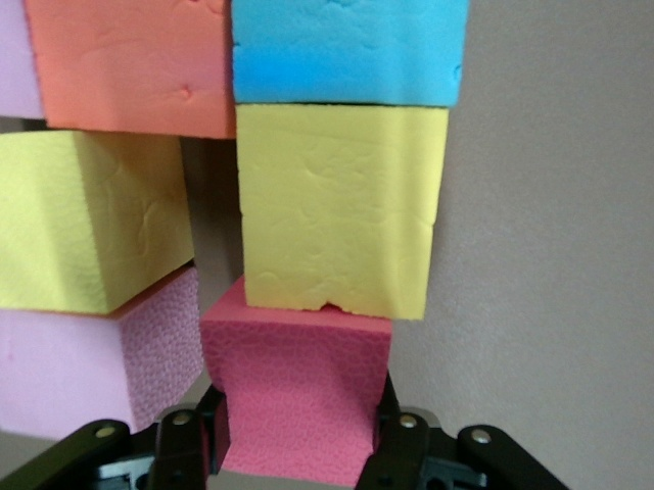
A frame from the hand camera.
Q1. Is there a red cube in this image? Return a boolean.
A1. true

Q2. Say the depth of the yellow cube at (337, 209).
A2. 114 millimeters

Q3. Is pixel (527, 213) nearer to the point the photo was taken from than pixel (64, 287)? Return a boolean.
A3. false

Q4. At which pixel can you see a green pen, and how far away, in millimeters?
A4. green pen not found

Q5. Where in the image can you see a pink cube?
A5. (83, 369)

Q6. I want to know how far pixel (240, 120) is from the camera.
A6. 110 millimeters

